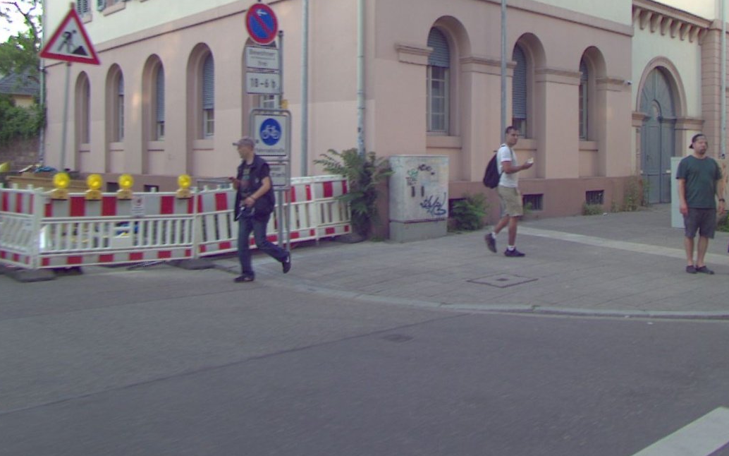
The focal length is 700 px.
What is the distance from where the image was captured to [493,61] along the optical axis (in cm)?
1384

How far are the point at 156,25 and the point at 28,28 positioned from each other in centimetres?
1775

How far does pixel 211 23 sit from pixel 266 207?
27.5ft

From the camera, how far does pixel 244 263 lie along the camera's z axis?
887 centimetres

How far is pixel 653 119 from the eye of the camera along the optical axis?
66.3 ft

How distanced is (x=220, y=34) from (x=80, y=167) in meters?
9.39

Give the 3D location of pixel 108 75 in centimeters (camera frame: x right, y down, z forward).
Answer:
(-752, -429, 2012)

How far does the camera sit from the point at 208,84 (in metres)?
16.5

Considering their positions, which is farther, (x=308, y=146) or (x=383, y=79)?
(x=308, y=146)

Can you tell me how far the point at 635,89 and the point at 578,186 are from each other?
4.41 m

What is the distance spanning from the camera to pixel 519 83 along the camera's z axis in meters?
15.4

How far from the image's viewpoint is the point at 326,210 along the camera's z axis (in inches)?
508

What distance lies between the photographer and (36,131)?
24.1 meters

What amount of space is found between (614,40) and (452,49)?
19.0 ft

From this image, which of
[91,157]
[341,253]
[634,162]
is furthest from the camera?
[91,157]

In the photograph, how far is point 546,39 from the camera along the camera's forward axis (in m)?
15.1

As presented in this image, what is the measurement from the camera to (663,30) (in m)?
19.8

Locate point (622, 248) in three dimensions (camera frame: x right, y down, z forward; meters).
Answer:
(4.08, 0.30, 11.22)

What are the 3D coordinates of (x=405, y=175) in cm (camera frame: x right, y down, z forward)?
(68, -86, 1180)

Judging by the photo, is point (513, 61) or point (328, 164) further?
point (513, 61)

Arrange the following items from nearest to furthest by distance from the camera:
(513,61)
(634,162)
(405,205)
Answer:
(405,205) < (513,61) < (634,162)

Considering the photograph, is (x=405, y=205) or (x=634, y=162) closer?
(x=405, y=205)

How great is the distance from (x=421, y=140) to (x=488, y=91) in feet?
7.26
